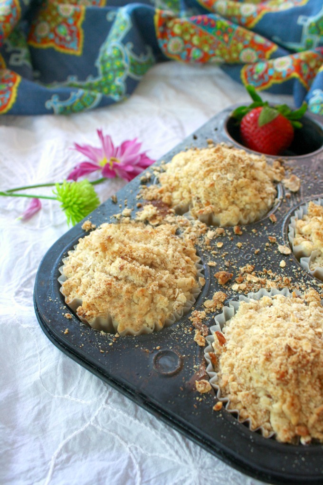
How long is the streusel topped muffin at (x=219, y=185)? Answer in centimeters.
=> Around 7.1cm
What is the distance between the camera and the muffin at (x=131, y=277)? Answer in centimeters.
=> Around 32.3cm
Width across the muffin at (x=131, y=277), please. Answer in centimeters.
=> Around 6.8cm
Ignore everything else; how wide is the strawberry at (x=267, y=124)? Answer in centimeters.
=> Around 4.0cm
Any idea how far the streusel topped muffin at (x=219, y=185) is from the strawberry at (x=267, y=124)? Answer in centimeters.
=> Around 6.9cm
